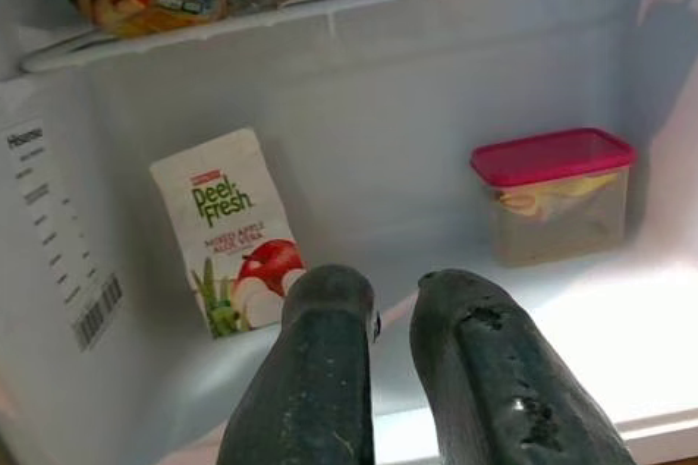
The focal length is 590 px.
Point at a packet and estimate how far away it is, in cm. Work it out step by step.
Pixel: (241, 255)
Opposite edges: (202, 146), (264, 325)
Span in pixels = √((264 - 202)² + (325 - 146)²) = 189 px
Actual span ≈ 12.2 cm
Distance = focal length · actual span / span in pixels = 590 · 12.2 / 189 = 38.1 cm
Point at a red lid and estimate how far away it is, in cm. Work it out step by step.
Pixel: (587, 150)
Opposite edges: (475, 170), (627, 144)
Span in pixels = √((627 - 475)² + (170 - 144)²) = 154 px
Actual span ≈ 10.2 cm
Distance = focal length · actual span / span in pixels = 590 · 10.2 / 154 = 39.1 cm
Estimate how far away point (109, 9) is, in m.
0.309
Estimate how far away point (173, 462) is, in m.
0.305
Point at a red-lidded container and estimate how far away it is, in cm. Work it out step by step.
Pixel: (557, 185)
Opposite edges: (495, 208), (627, 181)
Span in pixels = √((627 - 495)² + (208 - 181)²) = 135 px
Actual span ≈ 8.7 cm
Distance = focal length · actual span / span in pixels = 590 · 8.7 / 135 = 38.0 cm
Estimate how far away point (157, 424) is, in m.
0.330
